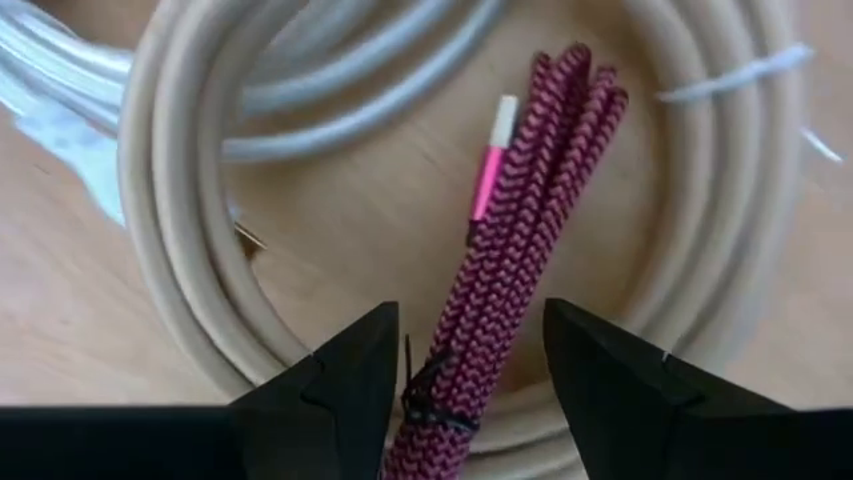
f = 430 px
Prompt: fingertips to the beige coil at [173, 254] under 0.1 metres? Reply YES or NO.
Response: YES.

